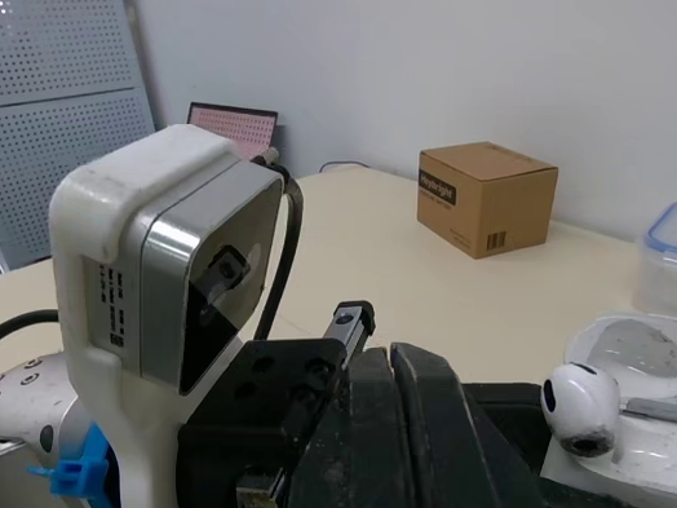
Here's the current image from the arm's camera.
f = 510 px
**Question:** Would the earbud go between two walls 3 cm apart? (yes/no)
**Answer:** yes

